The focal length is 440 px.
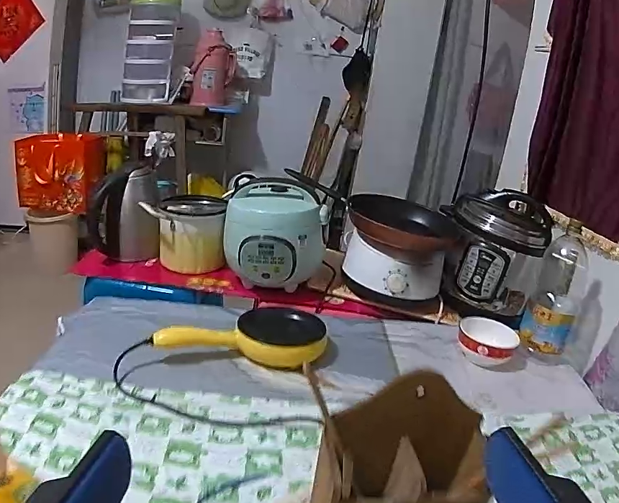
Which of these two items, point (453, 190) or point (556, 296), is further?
point (453, 190)

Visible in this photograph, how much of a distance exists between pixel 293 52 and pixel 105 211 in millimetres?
1656

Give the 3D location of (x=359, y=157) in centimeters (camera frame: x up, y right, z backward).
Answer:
(49.8, 26.2, -230.2)

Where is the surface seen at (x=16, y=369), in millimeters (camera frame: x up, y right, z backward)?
(-345, -942, -1155)

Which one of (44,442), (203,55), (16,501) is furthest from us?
(203,55)

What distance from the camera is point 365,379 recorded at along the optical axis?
68.5 cm

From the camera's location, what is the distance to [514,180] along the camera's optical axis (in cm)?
123.0

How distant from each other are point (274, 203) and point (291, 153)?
161.5 centimetres

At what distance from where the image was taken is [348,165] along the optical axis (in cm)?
235.6

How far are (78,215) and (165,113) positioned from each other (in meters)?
0.60

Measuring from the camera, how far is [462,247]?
3.125ft

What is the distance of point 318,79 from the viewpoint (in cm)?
229.3

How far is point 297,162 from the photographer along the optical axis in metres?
2.48

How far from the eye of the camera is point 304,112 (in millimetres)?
2368

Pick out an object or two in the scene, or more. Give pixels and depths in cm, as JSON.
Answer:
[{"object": "holder", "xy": [396, 485], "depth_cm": 32.6}]

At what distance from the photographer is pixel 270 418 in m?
0.54

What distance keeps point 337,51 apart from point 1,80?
1.81m

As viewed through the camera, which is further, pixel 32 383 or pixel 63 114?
pixel 63 114
